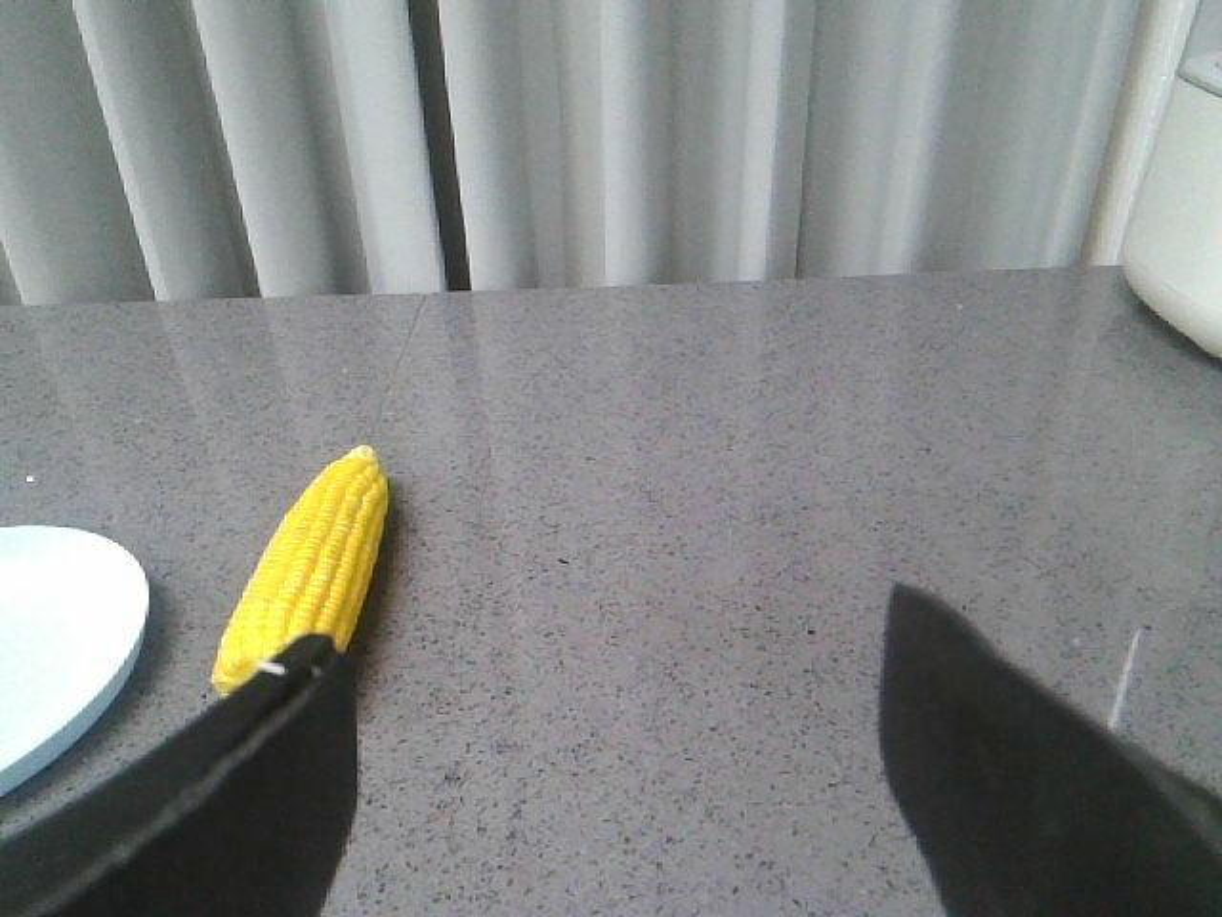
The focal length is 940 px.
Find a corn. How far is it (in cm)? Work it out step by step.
Location: (308, 587)
Edge pixels: (265, 554), (362, 603)
Span in pixels = √((362 - 265)² + (603 - 554)²) = 109 px
Physical span ≈ 4.7 cm
Distance = focal length × physical span / span in pixels = 940 × 4.7 / 109 = 40.5 cm
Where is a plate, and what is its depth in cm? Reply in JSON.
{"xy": [73, 591], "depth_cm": 45.3}
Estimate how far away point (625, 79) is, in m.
0.698
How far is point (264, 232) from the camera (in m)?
0.756
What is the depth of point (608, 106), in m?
0.712
